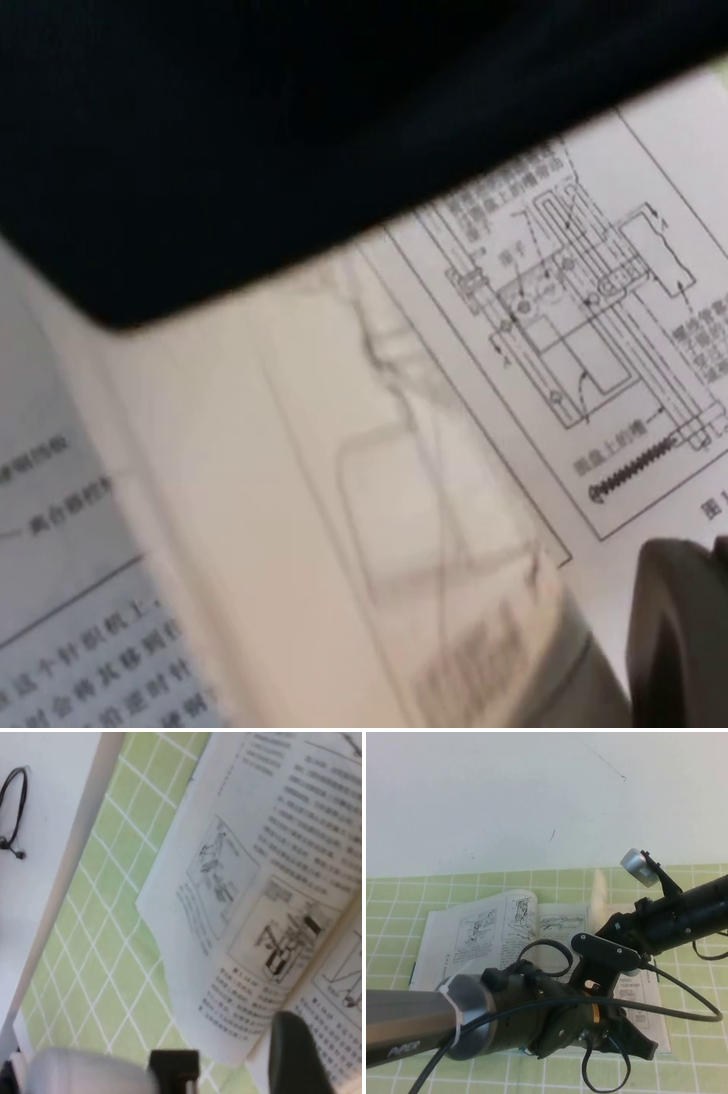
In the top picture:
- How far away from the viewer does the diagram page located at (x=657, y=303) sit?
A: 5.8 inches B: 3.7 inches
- A
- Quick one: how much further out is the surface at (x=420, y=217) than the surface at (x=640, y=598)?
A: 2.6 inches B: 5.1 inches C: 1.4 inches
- C
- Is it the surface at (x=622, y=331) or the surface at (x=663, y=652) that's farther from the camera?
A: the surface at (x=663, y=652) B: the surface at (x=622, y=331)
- B
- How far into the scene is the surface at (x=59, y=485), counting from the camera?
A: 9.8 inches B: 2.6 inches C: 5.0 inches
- C
